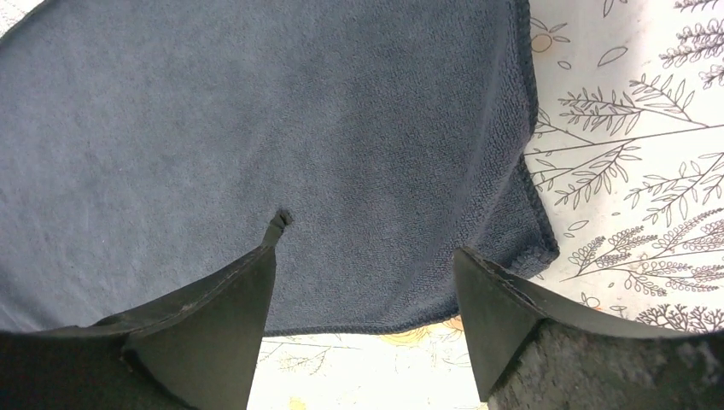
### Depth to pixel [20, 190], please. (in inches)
14.3 inches.

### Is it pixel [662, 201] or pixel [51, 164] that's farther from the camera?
Pixel [51, 164].

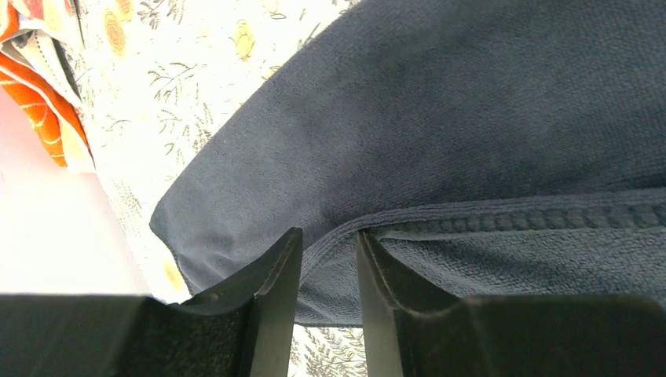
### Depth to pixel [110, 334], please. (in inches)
1.2 inches.

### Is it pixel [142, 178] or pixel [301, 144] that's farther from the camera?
Pixel [142, 178].

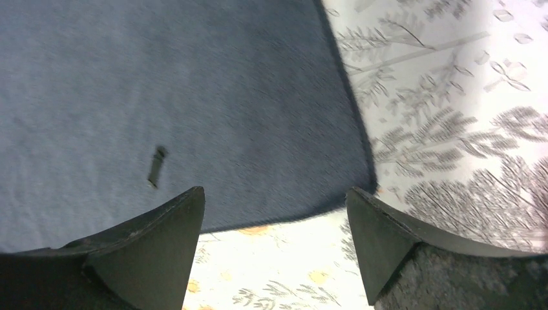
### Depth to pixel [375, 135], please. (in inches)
7.1 inches.

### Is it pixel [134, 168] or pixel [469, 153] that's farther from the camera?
Pixel [134, 168].

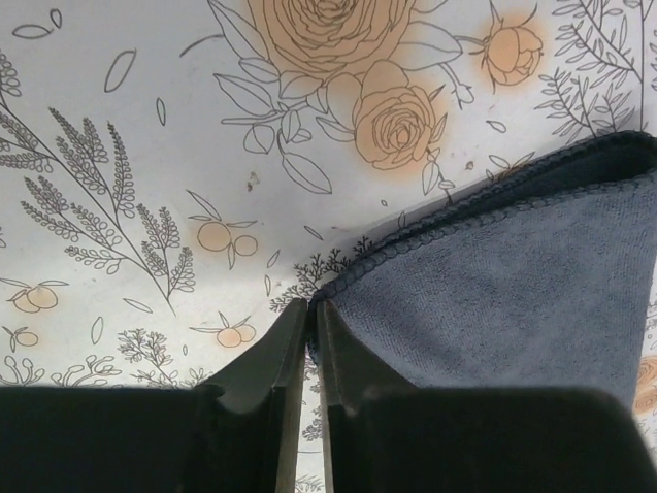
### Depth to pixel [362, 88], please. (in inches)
5.0 inches.

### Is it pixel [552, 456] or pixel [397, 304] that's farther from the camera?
Pixel [397, 304].

